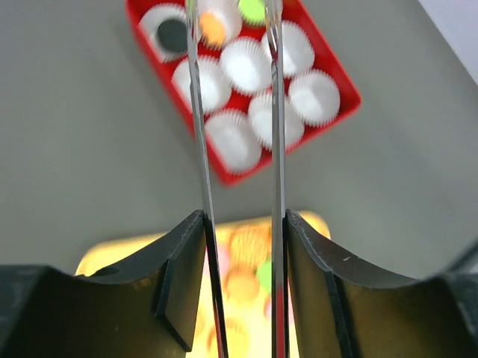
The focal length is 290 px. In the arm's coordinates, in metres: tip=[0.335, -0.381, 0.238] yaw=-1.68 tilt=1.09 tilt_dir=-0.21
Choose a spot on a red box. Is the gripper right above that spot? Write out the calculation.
Red box: at (294, 13)
Where the gripper would land: (211, 231)
Error right in the image ≈ 0.099 m
Error up in the image ≈ 0.287 m
Image right, in the arm's axes = (cos(yaw), sin(yaw)) = (cos(-1.68), sin(-1.68)) = (-0.109, -0.994)
Image up, in the arm's axes = (-sin(yaw), cos(yaw)) = (0.994, -0.109)
Move = error right × image right + error up × image up = 0.099 × (-0.109, -0.994) + 0.287 × (0.994, -0.109) = (0.274, -0.130) m
Target = tip + move = (0.335, -0.381) + (0.274, -0.130) = (0.609, -0.511) m
Distance to move = √(0.274² + (-0.130)²) = 0.303 m
Lined up (within 0.02 m)? 0.303 ≥ 0.02, so no
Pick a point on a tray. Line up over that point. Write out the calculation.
Tray: at (249, 335)
Where the gripper would land: (211, 231)
Error right in the image ≈ 0.050 m
Error up in the image ≈ -0.124 m
Image right, in the arm's axes = (cos(yaw), sin(yaw)) = (cos(-1.68), sin(-1.68)) = (-0.109, -0.994)
Image up, in the arm's axes = (-sin(yaw), cos(yaw)) = (0.994, -0.109)
Move = error right × image right + error up × image up = 0.050 × (-0.109, -0.994) + (-0.124) × (0.994, -0.109) = (-0.129, -0.036) m
Target = tip + move = (0.335, -0.381) + (-0.129, -0.036) = (0.206, -0.417) m
Distance to move = √((-0.129)² + (-0.036)²) = 0.134 m
Lined up before the move (within 0.02 m)? 0.134 ≥ 0.02, so no
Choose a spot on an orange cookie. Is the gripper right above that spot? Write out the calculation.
Orange cookie: at (249, 244)
Where the gripper would land: (211, 231)
Error right in the image ≈ 0.047 m
Error up in the image ≈ -0.015 m
Image right, in the arm's axes = (cos(yaw), sin(yaw)) = (cos(-1.68), sin(-1.68)) = (-0.109, -0.994)
Image up, in the arm's axes = (-sin(yaw), cos(yaw)) = (0.994, -0.109)
Move = error right × image right + error up × image up = 0.047 × (-0.109, -0.994) + (-0.015) × (0.994, -0.109) = (-0.020, -0.045) m
Target = tip + move = (0.335, -0.381) + (-0.020, -0.045) = (0.315, -0.426) m
Distance to move = √((-0.020)² + (-0.045)²) = 0.049 m
Lined up (within 0.02 m)? 0.049 ≥ 0.02, so no
